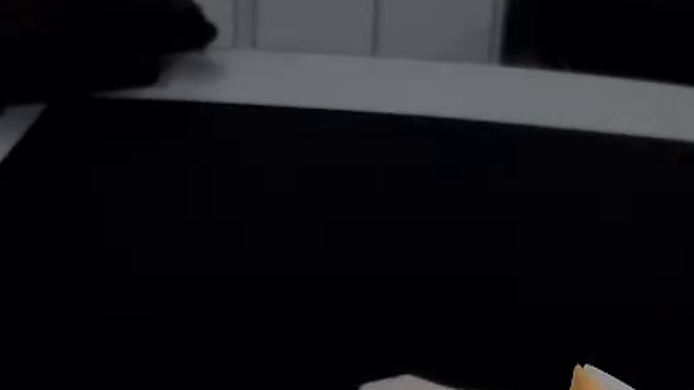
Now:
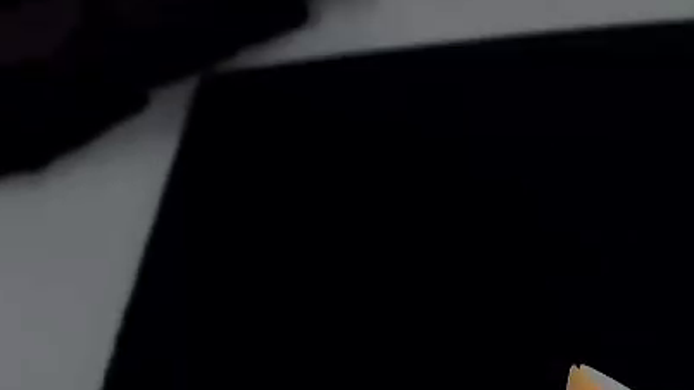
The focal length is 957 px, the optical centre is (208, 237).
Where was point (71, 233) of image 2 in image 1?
out of view
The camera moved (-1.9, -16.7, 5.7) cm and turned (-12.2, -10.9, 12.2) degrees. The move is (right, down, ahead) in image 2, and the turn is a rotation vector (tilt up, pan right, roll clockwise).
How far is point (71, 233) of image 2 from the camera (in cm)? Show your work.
Match in image 1: out of view, so can't triangulate
Estimated depth ~ 69.9 cm
